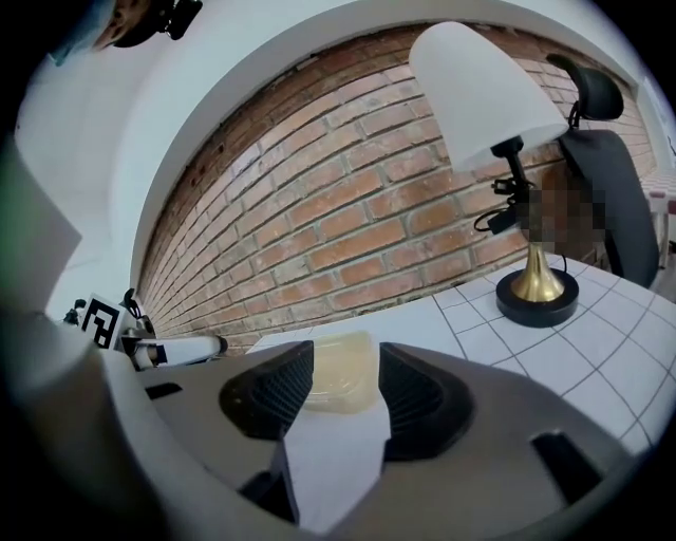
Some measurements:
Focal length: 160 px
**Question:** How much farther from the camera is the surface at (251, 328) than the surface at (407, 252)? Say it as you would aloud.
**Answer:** Twenty centimetres

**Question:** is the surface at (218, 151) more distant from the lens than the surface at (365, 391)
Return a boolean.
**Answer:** True

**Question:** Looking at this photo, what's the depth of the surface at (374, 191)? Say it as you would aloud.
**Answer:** Thirty-two centimetres

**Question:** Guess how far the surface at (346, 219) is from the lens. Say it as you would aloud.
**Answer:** Thirty-five centimetres

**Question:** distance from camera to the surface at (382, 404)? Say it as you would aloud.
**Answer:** Fifteen centimetres

